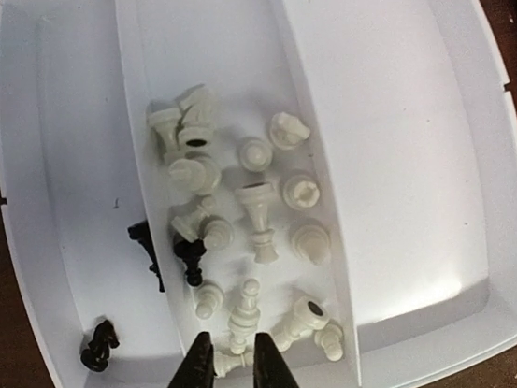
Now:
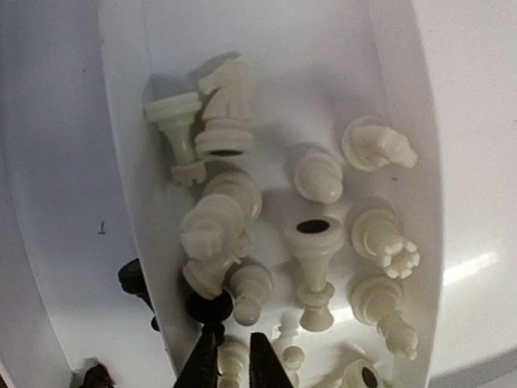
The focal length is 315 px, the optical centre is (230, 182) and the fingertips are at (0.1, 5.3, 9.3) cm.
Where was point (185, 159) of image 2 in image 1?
[172, 148]
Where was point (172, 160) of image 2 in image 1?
[164, 150]
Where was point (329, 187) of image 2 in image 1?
[261, 157]
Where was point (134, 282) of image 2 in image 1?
[138, 229]
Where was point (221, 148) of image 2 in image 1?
[193, 138]
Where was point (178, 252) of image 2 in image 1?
[168, 212]
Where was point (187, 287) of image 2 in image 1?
[175, 235]
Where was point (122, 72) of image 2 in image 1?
[135, 96]
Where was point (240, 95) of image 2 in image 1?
[205, 108]
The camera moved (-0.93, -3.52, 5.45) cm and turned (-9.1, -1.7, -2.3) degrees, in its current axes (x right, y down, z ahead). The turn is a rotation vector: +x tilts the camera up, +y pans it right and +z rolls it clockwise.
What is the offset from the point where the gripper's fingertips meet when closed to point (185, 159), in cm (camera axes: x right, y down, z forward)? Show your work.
Same point in image 1: (172, 148)
Lens distortion: small
Without the rotation = (172, 148) rotated by (9.1, 1.7, 2.3) degrees = (182, 94)
Parallax in y = 94 - 159 = -65 px
Pixels from centre = 94 - 182 = -88 px
Depth = (focal length * move down - pixels from centre * move ahead) / parallax = (315 * (-3.52) - (-88) * 5.45) / (-65) = (-1108.8 - (-479.6)) / (-65) = -629.2 / (-65) = 9.7 cm
Right of the camera = (x - centre x) * depth / focal length = (185 - 230) * 9.7 / 315 = -1.4 cm
Down from the camera = (y - centre y) * depth / focal length = (159 - 182) * 9.7 / 315 = -0.7 cm
Offset = (right, down, depth) - fingertips = (-1.4, -0.7, 9.7) - (0.1, 5.3, 9.3) = (-1.5, -6.0, 0.4) cm
If I closed now, would that point be between the fingertips? no
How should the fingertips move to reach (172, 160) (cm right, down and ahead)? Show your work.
Same point in image 1: (164, 150)
Lens distortion: small
Without the rotation = (164, 150) rotated by (9.1, 1.7, 2.3) degrees = (174, 96)
Parallax in y = 96 - 160 = -64 px
Pixels from centre = 96 - 182 = -86 px
Depth = (focal length * move down - pixels from centre * move ahead) / parallax = (315 * (-3.52) - (-86) * 5.45) / (-64) = (-1108.8 - (-468.7)) / (-64) = -640.1 / (-64) = 10.0 cm
Right of the camera = (x - centre x) * depth / focal length = (172 - 230) * 10.0 / 315 = -1.8 cm
Down from the camera = (y - centre y) * depth / focal length = (160 - 182) * 10.0 / 315 = -0.7 cm
Offset = (right, down, depth) - fingertips = (-1.8, -0.7, 10.0) - (0.1, 5.3, 9.3) = (-1.9, -6.0, 0.7) cm
If I closed now, would that point be between the fingertips? no
